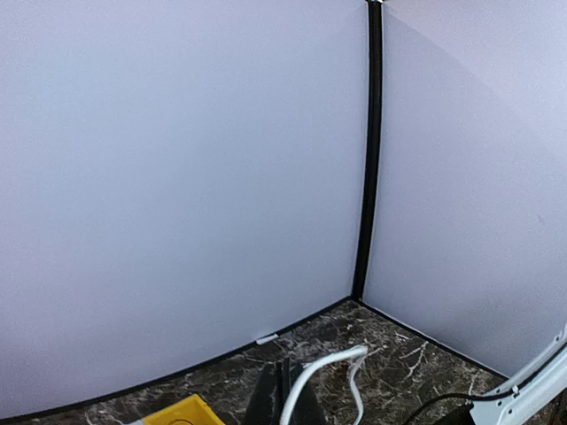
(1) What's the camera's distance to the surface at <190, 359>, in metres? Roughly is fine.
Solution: 0.66 metres
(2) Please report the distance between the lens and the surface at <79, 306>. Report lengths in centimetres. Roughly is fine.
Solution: 48 centimetres
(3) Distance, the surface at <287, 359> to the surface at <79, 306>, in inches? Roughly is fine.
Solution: 19 inches
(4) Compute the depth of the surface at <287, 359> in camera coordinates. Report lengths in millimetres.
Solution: 690 millimetres
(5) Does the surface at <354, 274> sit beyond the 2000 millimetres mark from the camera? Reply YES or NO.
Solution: NO
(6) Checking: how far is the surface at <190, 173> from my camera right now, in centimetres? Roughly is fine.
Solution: 56 centimetres
